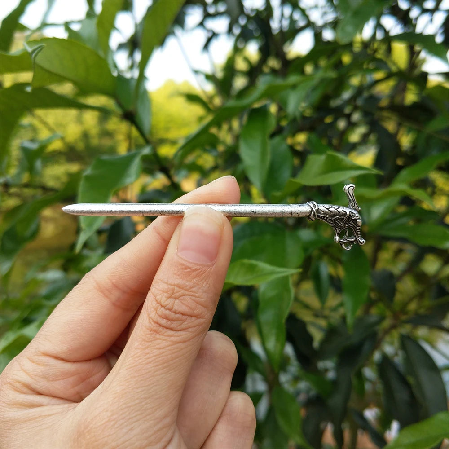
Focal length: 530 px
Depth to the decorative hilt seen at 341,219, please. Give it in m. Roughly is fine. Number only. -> 0.16
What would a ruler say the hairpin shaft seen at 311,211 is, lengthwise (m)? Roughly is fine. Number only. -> 0.09
